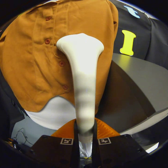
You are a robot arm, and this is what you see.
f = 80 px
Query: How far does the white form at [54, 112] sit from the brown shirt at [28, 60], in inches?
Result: ~9.3 inches.
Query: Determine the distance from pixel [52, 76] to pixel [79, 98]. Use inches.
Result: ~4.9 inches.
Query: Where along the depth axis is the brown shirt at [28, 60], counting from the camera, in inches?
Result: ~6.7 inches.
